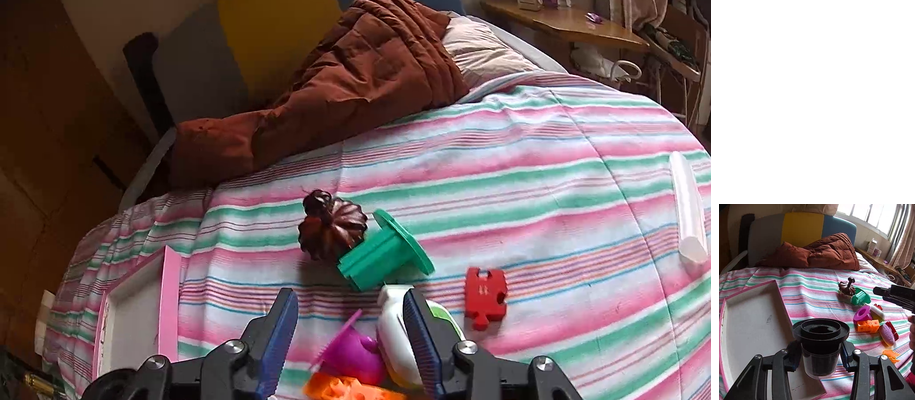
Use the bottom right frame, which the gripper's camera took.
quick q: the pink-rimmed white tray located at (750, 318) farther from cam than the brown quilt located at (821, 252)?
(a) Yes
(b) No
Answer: b
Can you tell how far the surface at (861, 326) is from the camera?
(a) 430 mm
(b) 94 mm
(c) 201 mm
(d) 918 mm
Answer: c
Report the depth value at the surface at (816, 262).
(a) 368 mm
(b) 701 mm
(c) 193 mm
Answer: a
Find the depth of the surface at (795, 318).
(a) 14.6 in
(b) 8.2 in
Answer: b
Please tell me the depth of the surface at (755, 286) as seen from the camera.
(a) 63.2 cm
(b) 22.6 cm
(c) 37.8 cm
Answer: b
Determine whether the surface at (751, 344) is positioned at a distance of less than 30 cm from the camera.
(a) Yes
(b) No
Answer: a
